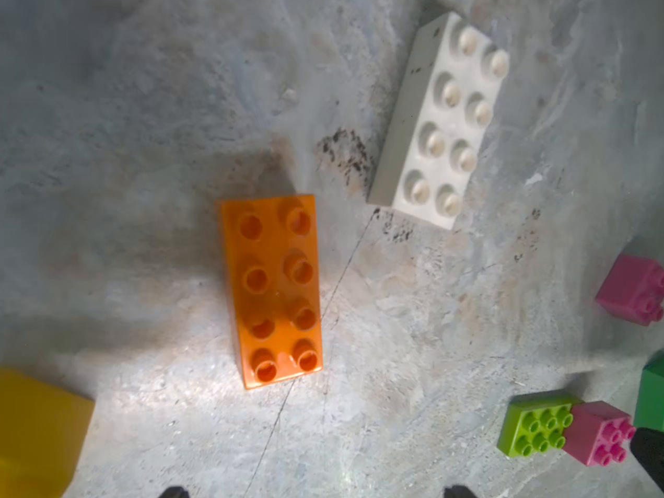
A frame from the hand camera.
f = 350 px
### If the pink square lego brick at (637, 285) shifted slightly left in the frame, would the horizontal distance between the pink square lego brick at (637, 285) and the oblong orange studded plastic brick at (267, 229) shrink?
yes

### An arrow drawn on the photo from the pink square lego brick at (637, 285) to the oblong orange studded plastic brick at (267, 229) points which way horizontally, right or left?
left

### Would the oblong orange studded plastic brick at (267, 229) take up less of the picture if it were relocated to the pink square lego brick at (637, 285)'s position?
yes

